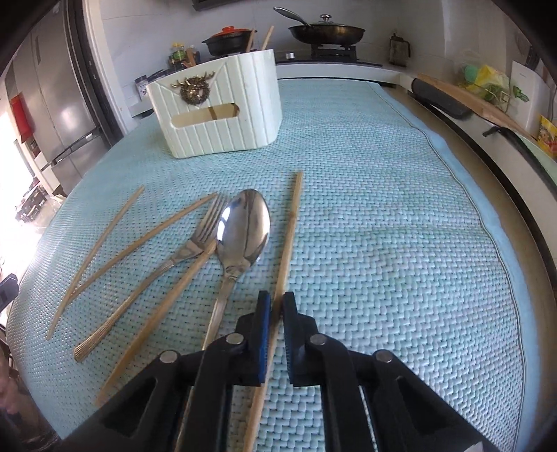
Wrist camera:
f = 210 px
Can you tell how far the cream ribbed utensil holder near <216, 104> is from the camera, in cm? Number only.
Answer:
20.4
Depth order question: does the steel fork near <195, 245> come after the surface at <243, 364> going away from the camera? (yes/no)
Answer:
Yes.
Please tell me the depth of the woven pale-teal table mat near <383, 243> as seen from the camera. I need it in cm. Number only.
Answer:
14.6
Guess how far the polished steel spoon near <243, 233> is from the lens. I need it in cm. Number only.
Answer:
15.1
Camera distance of the surface at <261, 178>, in cm? Number only.
Answer:
21.1
How far does the long wooden chopstick near <289, 226> lie from the point of view of this shot, in cm? Number only.
Answer:
16.4
between the surface at <123, 167> and the surface at <327, 353> which is further from camera
Answer:
surface at <123, 167>
